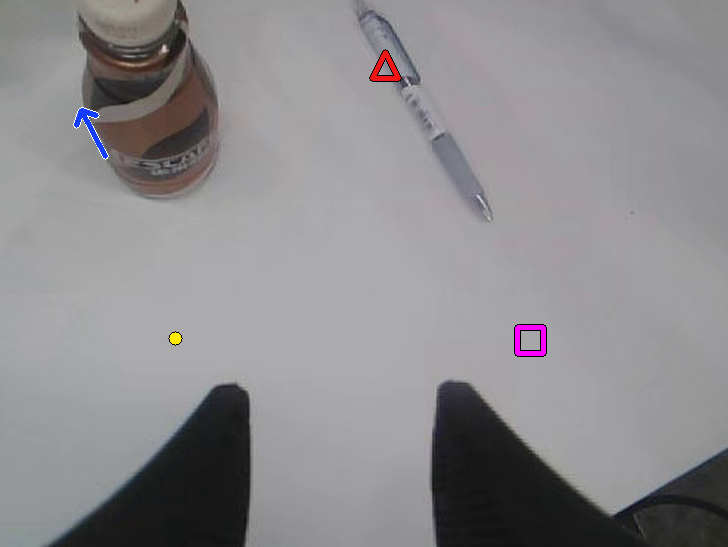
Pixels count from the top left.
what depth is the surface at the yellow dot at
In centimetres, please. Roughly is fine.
~37 centimeters.
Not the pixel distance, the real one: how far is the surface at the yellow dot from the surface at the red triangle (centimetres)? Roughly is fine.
~19 centimeters.
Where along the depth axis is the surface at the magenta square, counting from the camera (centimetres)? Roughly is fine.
~40 centimeters.
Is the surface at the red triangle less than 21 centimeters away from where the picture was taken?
Nope.
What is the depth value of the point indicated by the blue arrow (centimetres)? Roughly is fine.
~38 centimeters.
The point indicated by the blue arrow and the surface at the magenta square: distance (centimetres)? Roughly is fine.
~27 centimeters.
